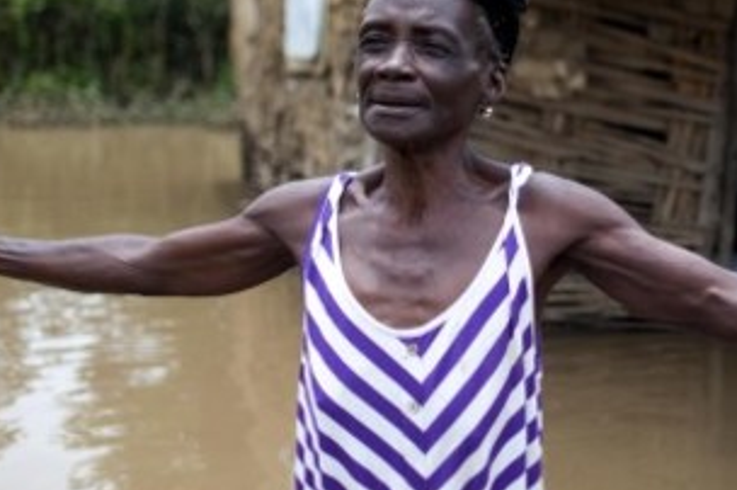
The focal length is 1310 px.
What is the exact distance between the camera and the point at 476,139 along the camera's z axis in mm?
6228

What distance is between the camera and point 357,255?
1.97 m

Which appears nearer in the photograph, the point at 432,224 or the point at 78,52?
the point at 432,224

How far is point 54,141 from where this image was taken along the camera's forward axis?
15.5 metres

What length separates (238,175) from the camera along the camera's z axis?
1348 cm

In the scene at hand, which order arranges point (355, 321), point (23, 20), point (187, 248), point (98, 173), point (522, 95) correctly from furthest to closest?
1. point (23, 20)
2. point (98, 173)
3. point (522, 95)
4. point (187, 248)
5. point (355, 321)

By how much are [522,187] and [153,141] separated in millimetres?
14586

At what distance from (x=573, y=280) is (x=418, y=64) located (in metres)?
4.67

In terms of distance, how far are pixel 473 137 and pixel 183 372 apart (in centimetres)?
175

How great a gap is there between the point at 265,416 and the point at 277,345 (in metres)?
1.12

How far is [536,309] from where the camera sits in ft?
6.55

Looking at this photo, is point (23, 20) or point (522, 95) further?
point (23, 20)

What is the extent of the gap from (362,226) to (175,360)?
400 cm

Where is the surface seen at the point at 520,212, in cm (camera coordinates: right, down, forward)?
(23, -5, 195)

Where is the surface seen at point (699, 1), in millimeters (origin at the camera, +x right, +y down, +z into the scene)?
(1596, -1178, 6250)

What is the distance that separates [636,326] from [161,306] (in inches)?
97.2

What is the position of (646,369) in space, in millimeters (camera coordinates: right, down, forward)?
(1246, 560, 5771)

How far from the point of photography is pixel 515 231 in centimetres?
191

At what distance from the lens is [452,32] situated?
189 centimetres

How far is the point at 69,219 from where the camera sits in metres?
9.78

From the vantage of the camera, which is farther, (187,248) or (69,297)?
(69,297)

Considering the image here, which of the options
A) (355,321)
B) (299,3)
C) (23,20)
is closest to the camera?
(355,321)

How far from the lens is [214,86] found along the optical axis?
2024cm
